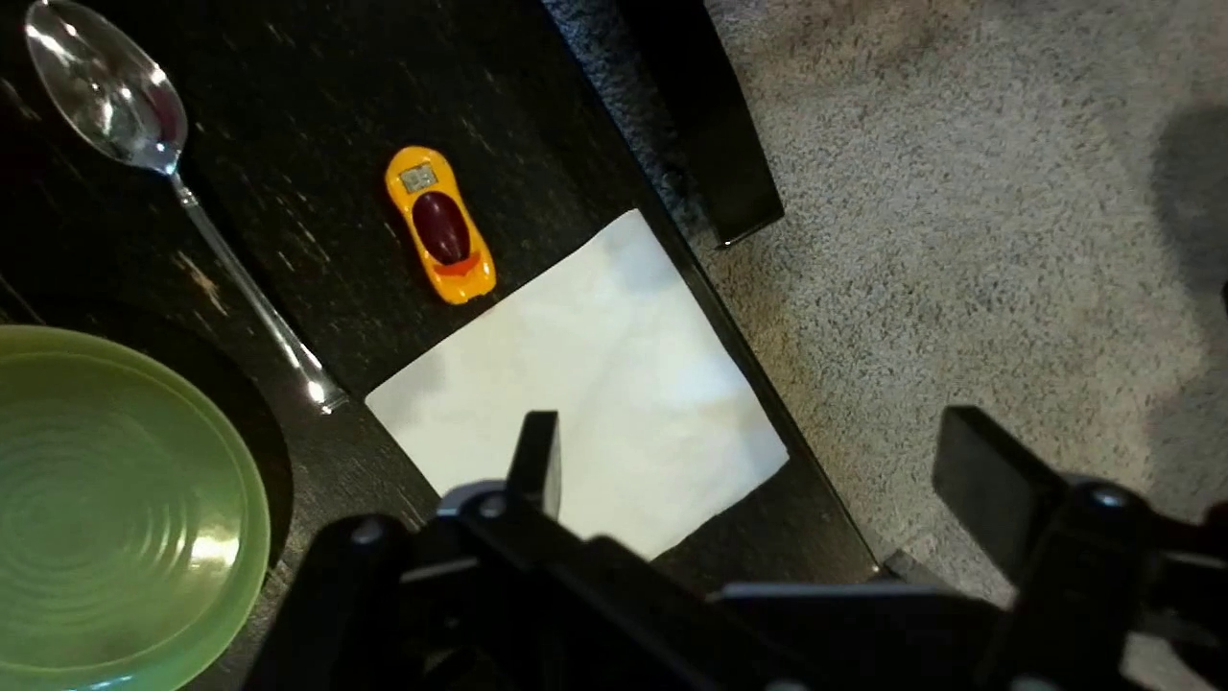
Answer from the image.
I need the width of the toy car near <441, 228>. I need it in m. Best guess: 0.027 m.
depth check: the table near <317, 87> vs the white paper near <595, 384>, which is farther My answer is the white paper.
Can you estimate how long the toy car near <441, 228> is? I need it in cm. Around 7.4 cm, longest side.
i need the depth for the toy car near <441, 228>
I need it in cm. It's 31.8 cm away.
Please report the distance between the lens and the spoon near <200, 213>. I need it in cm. Around 30.9 cm.
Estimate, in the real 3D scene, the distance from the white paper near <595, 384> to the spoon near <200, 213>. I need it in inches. Close to 7.7 in.
